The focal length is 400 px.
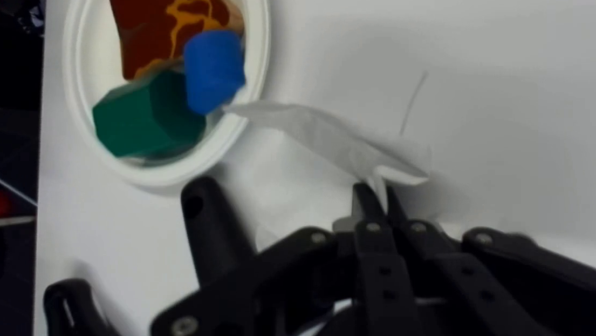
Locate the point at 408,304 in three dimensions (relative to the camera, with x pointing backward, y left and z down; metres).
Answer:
(-0.086, -0.024, 0.030)

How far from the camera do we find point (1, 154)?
74.17 inches

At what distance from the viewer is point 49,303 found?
266mm

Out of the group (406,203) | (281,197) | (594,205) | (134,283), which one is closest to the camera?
(594,205)

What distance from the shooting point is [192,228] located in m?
0.207

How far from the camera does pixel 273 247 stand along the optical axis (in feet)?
0.378

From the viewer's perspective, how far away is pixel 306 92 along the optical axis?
0.642ft

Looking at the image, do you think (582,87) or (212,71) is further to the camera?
(212,71)

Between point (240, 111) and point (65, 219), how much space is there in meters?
0.186

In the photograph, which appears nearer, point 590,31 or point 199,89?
point 590,31

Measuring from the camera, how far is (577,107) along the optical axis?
145mm

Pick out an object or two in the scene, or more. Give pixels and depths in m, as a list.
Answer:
- white napkin (323, 136): 0.172 m
- white plate (259, 40): 0.189 m
- tabletop (534, 105): 0.151 m

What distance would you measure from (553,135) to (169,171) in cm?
18.0

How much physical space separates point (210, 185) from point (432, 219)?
0.112 meters

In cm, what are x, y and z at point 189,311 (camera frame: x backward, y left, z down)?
(-9.0, 2.5, 3.3)

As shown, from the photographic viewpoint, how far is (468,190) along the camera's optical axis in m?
0.162

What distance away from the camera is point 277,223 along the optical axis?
0.206m

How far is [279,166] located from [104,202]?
137 mm
